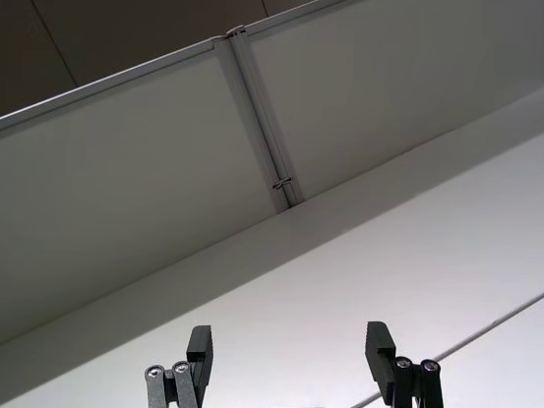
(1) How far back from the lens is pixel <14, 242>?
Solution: 60.0 cm.
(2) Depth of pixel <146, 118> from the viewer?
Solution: 60.1 cm.
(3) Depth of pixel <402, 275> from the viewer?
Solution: 42.9 cm.
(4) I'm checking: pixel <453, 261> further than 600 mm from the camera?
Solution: No.
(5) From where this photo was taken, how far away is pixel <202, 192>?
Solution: 67.6 cm.
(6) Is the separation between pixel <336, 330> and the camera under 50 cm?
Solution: Yes.
